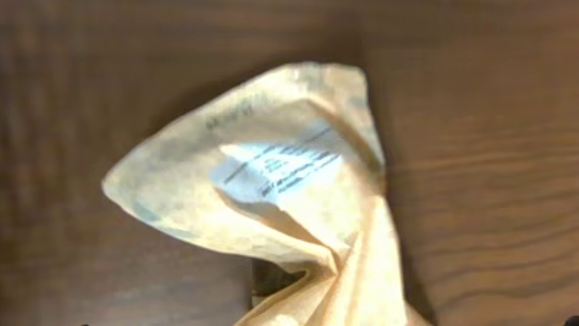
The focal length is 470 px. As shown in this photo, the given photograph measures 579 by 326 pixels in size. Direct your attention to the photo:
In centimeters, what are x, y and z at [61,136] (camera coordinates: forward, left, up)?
(27.2, 12.4, 1.4)

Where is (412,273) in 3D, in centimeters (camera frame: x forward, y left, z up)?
(26.1, -7.1, -6.4)

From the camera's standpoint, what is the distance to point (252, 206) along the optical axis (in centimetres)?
22.2

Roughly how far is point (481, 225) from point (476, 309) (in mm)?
49

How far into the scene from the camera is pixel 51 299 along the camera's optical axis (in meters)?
0.27

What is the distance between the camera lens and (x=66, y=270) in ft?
0.87

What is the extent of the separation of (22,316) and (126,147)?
0.11 metres

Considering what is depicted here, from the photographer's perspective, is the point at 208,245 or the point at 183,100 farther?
the point at 183,100

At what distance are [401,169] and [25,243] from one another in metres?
0.21

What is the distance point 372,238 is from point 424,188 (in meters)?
0.07

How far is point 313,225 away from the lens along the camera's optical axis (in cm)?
22.1

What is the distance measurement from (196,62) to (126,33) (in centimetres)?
4.2

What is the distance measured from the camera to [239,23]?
10.84 inches

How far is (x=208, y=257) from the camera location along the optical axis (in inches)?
10.42

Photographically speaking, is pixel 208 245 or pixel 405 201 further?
pixel 405 201

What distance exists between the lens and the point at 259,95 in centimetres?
23.5

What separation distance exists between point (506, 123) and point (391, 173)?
76 millimetres

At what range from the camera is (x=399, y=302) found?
0.704ft

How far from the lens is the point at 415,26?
27.3 centimetres

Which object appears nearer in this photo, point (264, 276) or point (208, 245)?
point (208, 245)

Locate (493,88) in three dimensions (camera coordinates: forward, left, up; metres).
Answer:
(0.269, -0.121, 0.044)
